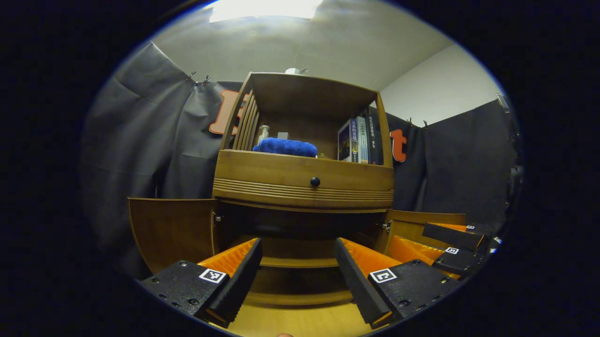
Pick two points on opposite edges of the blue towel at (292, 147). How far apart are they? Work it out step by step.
Physical size ~ 16.9 cm
Edge pixels: (258, 143), (316, 150)
Size in the image = sqrt((316 - 258)**2 + (150 - 143)**2) = 58 px
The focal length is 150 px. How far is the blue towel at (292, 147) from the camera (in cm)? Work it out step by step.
Depth = focal length * physical size / size in the image = 150 * 16.9 / 58 = 43.7 cm
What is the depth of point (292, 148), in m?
0.415
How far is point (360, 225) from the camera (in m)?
0.550
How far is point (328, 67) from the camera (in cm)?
107.8
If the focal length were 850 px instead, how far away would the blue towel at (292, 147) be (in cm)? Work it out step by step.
Depth = focal length * physical size / size in the image = 850 * 16.9 / 58 = 247.7 cm
